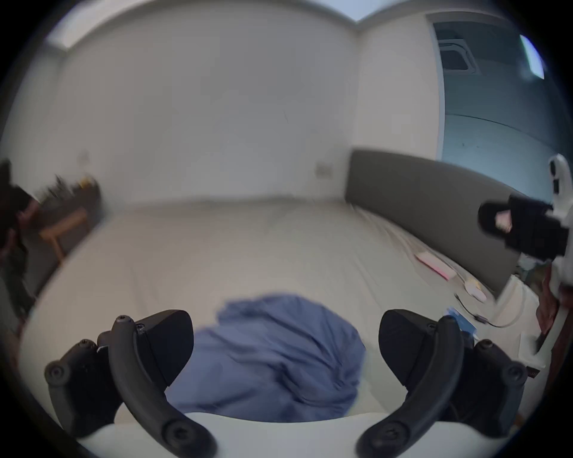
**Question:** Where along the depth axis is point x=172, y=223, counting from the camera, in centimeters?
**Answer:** Approx. 75.9 centimeters.

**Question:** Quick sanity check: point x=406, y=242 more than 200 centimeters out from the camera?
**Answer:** Nope.

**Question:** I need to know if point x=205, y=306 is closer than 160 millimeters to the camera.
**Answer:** Nope.

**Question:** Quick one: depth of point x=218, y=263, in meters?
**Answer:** Approx. 0.539 meters.

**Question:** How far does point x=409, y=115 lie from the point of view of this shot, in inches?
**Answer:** Approx. 31.4 inches.

